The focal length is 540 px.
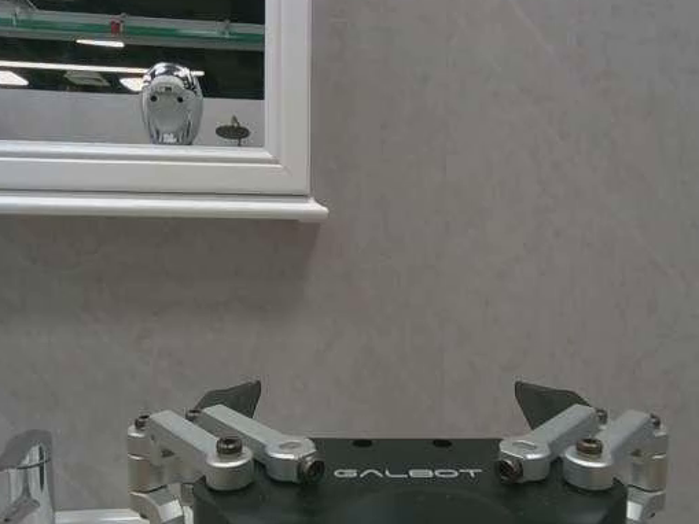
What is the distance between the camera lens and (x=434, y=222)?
684 mm

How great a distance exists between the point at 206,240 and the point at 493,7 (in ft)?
1.520

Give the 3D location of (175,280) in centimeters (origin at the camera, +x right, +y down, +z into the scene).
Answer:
(-21.2, 2.2, 66.0)

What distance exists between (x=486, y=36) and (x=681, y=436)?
0.608 metres

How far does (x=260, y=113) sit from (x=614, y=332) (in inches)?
21.17

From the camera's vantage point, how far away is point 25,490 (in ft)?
1.872

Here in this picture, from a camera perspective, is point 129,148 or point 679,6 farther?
point 679,6

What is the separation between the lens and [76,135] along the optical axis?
1.923 ft

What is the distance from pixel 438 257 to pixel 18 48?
0.525 meters

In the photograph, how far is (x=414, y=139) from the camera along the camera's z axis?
0.676 m

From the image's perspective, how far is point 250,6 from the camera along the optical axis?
58.5 cm

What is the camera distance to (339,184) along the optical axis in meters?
0.671

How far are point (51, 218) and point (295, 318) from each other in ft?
1.030

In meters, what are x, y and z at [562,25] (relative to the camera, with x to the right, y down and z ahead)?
(0.274, -0.306, 0.685)

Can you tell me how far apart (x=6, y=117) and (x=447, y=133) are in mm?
499

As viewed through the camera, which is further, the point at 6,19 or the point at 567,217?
the point at 567,217

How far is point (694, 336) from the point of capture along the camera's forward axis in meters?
0.726

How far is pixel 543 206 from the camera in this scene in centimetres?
69.6

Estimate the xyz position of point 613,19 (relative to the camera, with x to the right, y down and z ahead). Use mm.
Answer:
(344, -316, 690)

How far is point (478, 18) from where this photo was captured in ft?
2.212
